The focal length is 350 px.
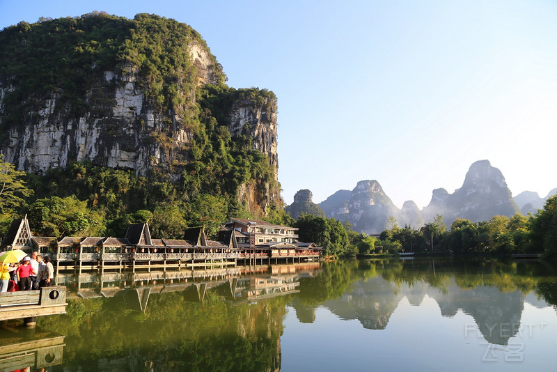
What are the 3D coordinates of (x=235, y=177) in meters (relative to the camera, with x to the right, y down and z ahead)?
(-8.31, -1.69, 67.62)

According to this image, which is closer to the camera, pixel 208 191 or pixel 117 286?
pixel 117 286

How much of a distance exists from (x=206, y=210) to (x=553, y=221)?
4454 cm

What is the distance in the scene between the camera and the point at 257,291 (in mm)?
21391

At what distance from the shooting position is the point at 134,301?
652 inches

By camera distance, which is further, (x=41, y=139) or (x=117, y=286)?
(x=41, y=139)

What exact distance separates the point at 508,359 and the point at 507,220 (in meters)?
70.4

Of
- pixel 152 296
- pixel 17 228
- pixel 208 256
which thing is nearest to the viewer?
pixel 152 296

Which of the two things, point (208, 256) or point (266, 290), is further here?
point (208, 256)

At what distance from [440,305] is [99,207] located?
169ft

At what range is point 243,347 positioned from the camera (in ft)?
32.1

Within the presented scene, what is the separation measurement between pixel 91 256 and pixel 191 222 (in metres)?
20.4

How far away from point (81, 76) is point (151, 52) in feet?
45.0

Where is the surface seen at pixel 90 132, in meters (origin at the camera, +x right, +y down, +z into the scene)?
(-33.12, -9.37, 61.28)

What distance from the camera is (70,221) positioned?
35281 mm

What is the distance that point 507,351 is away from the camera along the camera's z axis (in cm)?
917

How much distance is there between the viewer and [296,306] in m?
16.2

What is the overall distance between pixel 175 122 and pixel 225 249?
34.2 meters

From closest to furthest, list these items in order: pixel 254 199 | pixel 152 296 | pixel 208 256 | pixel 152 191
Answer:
pixel 152 296 < pixel 208 256 < pixel 152 191 < pixel 254 199

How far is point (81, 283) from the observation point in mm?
23031

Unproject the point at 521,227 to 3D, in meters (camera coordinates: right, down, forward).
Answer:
(39.96, 6.82, 57.38)

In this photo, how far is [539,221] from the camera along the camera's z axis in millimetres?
41531

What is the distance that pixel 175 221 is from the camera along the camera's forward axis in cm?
4362
